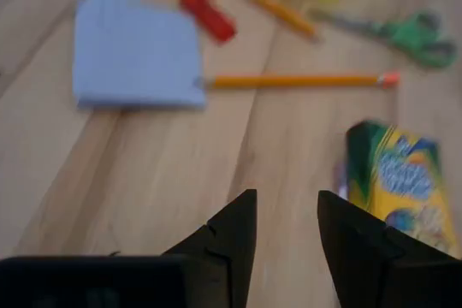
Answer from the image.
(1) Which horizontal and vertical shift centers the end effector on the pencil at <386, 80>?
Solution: 0.110 m right, 0.033 m up
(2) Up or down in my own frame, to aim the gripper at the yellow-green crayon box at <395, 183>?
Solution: Down
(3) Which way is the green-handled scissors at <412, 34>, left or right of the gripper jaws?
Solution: Right
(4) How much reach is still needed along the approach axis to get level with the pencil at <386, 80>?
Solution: 0.191 m
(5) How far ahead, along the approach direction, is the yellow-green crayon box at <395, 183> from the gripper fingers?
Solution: 0.083 m
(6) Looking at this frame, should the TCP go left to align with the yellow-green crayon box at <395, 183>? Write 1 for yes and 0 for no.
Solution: 0
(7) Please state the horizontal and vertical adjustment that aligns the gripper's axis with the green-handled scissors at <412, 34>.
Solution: 0.161 m right, 0.080 m up
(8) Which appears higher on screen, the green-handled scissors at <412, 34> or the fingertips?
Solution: The green-handled scissors at <412, 34>
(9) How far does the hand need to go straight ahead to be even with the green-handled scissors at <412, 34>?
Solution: 0.254 m
